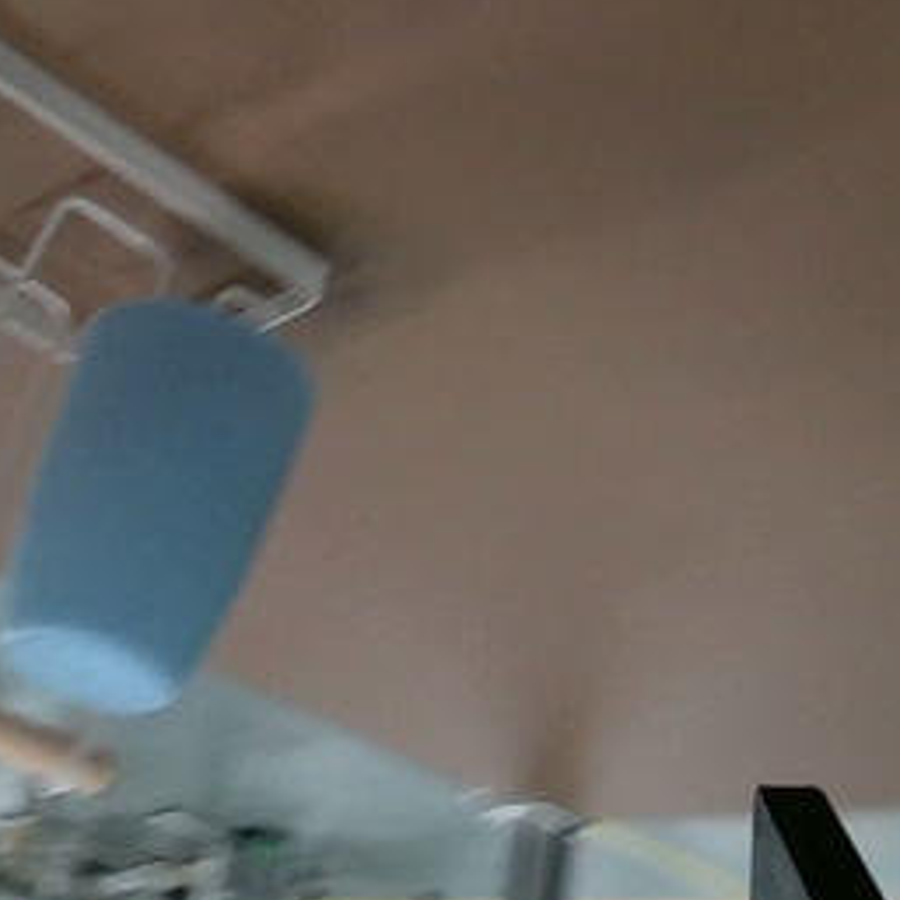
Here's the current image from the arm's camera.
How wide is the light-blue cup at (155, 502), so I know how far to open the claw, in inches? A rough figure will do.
3 in
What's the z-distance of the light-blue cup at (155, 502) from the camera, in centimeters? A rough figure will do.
38 cm
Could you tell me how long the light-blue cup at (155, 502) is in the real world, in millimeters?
121 mm
